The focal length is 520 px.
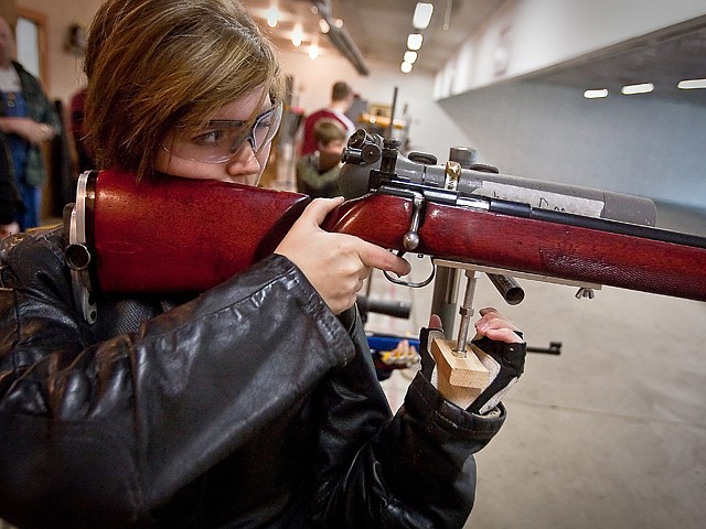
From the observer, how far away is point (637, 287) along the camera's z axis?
718mm

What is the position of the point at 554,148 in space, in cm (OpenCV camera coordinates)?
(53, -31, 136)

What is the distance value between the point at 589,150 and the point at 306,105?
10.1 metres

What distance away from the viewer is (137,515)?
475 mm

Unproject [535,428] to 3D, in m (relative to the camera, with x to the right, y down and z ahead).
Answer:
(0.69, 0.62, 1.94)

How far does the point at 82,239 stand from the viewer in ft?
2.17

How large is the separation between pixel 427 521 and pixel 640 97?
1156 mm

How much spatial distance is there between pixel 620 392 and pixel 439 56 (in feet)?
19.5

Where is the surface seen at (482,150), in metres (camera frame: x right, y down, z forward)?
(0.32, -0.28, 1.29)

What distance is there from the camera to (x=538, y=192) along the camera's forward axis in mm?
713

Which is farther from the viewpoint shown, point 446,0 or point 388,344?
point 446,0

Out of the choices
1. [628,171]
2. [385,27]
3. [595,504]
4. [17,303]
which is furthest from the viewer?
[385,27]

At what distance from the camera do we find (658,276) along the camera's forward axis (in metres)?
0.71

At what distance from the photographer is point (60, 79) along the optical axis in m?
5.17

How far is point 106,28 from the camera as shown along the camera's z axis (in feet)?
2.14

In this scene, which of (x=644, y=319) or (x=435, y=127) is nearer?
(x=644, y=319)

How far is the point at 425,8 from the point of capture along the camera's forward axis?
10.9 ft

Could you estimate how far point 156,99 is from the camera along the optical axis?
62 cm

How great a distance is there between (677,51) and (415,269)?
7.73 feet

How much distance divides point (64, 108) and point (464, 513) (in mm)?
5588

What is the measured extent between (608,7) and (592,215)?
1.18 meters

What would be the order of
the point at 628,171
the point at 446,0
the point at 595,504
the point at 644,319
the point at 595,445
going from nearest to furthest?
the point at 628,171 → the point at 595,504 → the point at 595,445 → the point at 644,319 → the point at 446,0

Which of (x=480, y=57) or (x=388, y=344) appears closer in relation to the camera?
(x=388, y=344)
